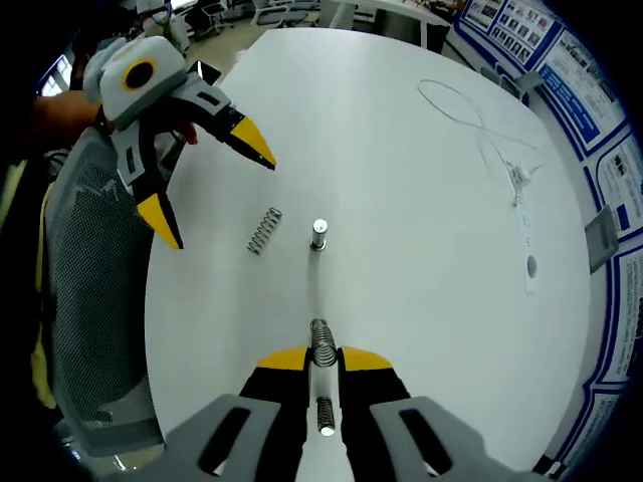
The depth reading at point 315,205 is 23.6 centimeters.
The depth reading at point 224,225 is 22.4 centimeters.
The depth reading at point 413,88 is 31.1 centimeters.
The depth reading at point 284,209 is 23.3 centimeters.
